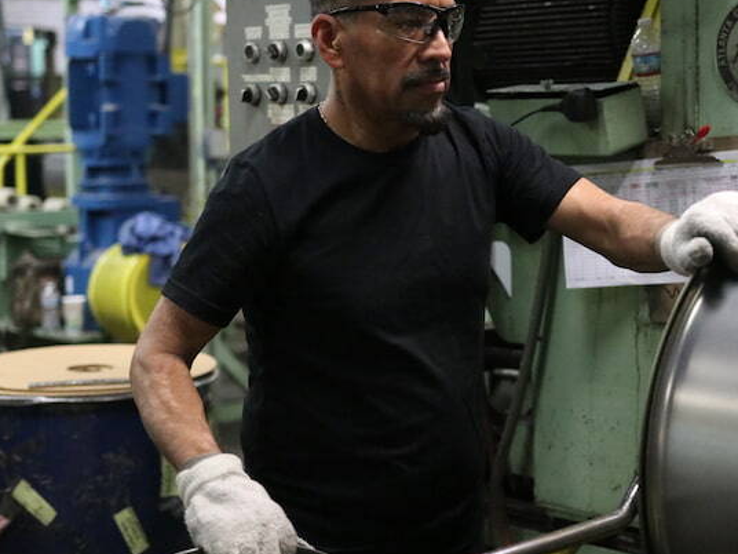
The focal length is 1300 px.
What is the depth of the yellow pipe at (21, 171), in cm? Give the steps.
Edges: (20, 153), (21, 194)
Actual span: about 23.5 cm
Span in pixels = sqrt((21 - 20)^2 + (194 - 153)^2) = 41 px
Depth = focal length * actual span / span in pixels = 1300 * 23.5 / 41 = 745.1 cm
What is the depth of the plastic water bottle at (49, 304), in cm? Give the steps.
Edges: (50, 278), (50, 331)
Actual span: about 23.6 cm
Span in pixels = 331 - 278 = 53 px
Depth = focal length * actual span / span in pixels = 1300 * 23.6 / 53 = 578.9 cm
